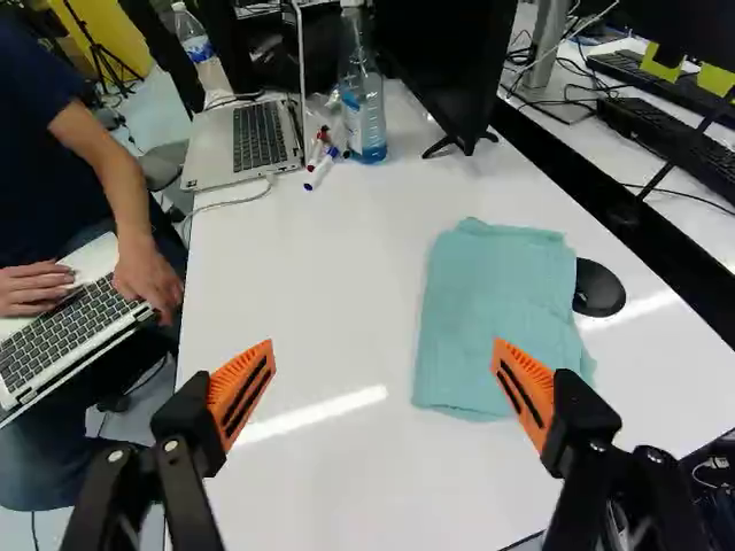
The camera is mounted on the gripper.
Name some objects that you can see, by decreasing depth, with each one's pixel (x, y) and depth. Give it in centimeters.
black tripod: [102, 56], 267.3 cm
black keyboard: [624, 66], 65.2 cm
plastic water bottle: [191, 33], 59.4 cm
black computer monitor: [219, 18], 57.3 cm
black keyboard: [258, 139], 56.7 cm
silver laptop: [229, 145], 56.1 cm
marker pen: [322, 141], 55.1 cm
marker pen: [314, 179], 48.7 cm
black tripod: [467, 148], 43.4 cm
plastic water bottle: [361, 84], 42.3 cm
black tripod: [627, 215], 41.9 cm
black computer monitor: [450, 59], 41.6 cm
black computer mouse: [600, 292], 33.5 cm
teal cloth: [486, 282], 33.2 cm

